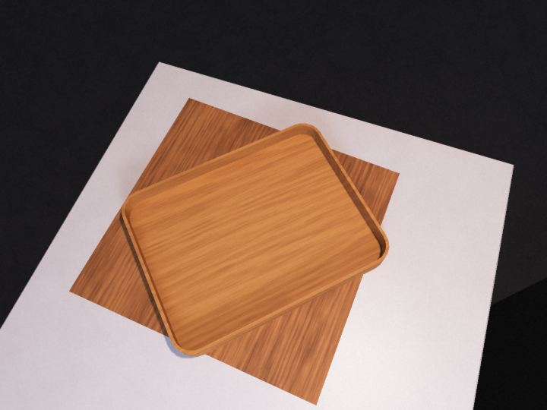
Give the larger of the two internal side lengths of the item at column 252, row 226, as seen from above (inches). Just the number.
10.5
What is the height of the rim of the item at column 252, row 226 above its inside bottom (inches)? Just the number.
0.8
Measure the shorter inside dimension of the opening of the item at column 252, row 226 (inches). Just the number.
8.1
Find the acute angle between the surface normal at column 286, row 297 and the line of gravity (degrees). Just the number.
0
